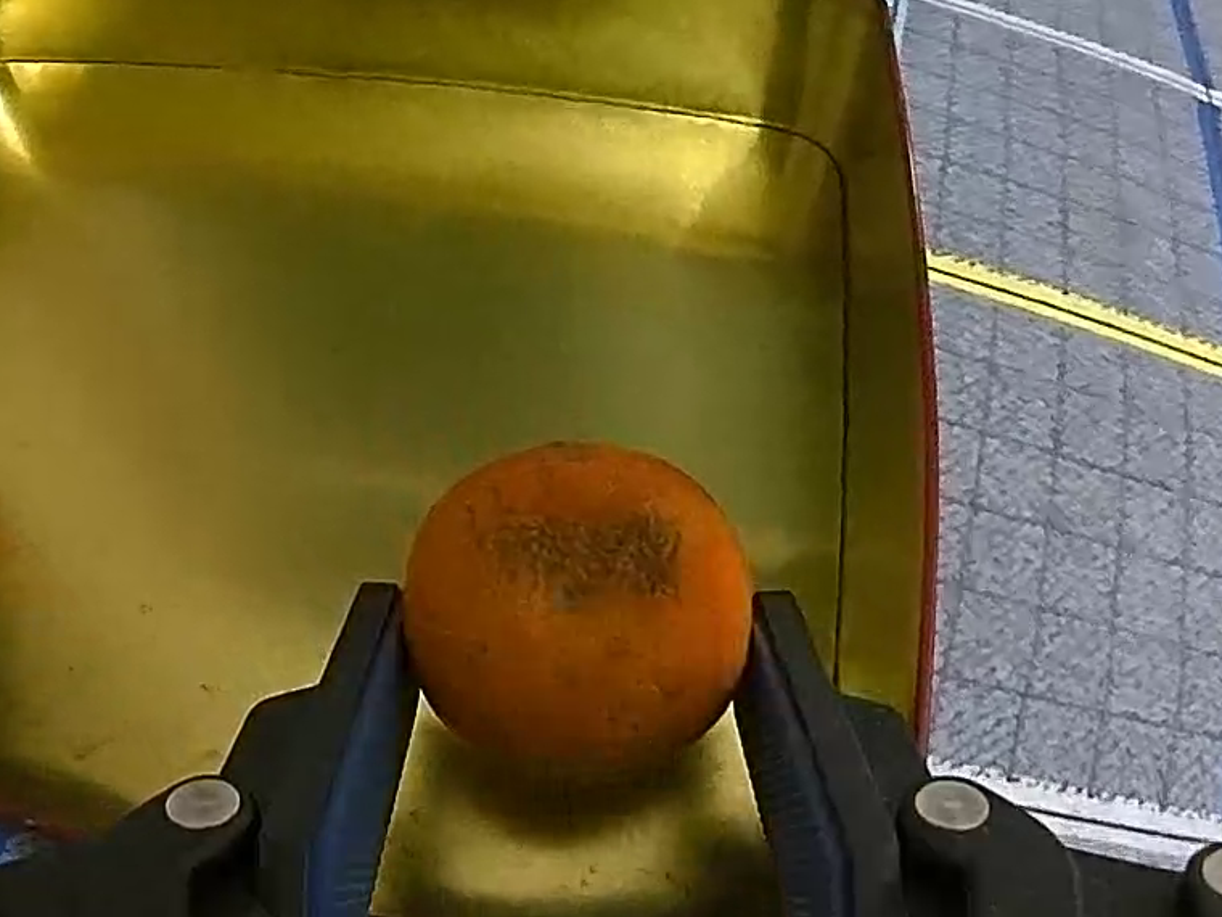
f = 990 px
1. To grasp the blemished orange near (574, 591), what opening width is needed? Use a full sentence.
A grasp on the blemished orange near (574, 591) requires a jaw opening of about 0.039 metres.
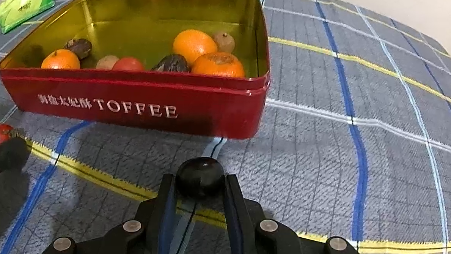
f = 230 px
2. To grasp the dark round fruit near (201, 178), what opening width is needed? Use a full sentence.
A grasp on the dark round fruit near (201, 178) requires a jaw opening of about 0.024 metres.
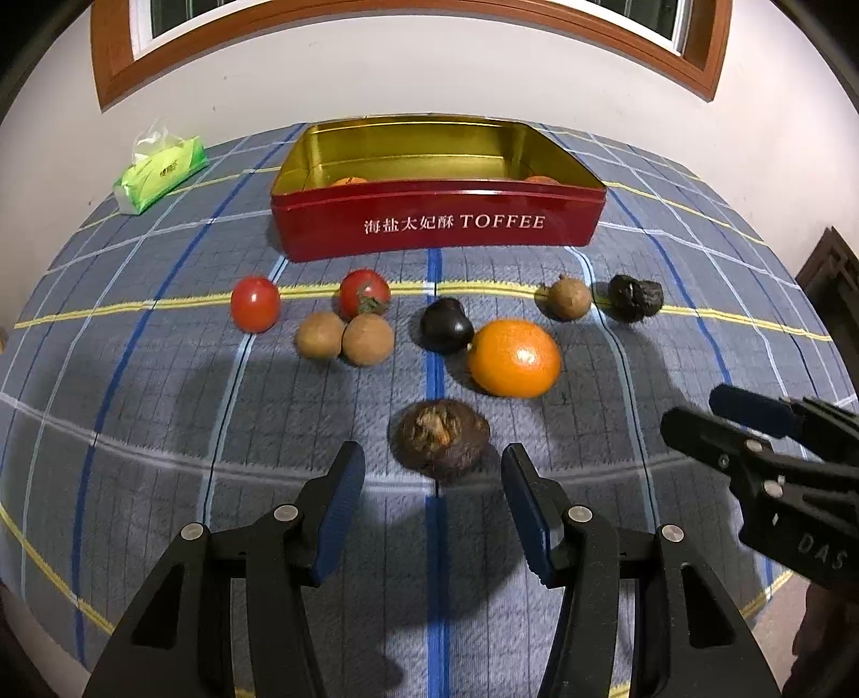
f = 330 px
3. To grasp the black fruit near (445, 328), what opening width is needed? Use a full sentence.
A grasp on the black fruit near (445, 328) requires a jaw opening of about 0.024 metres.
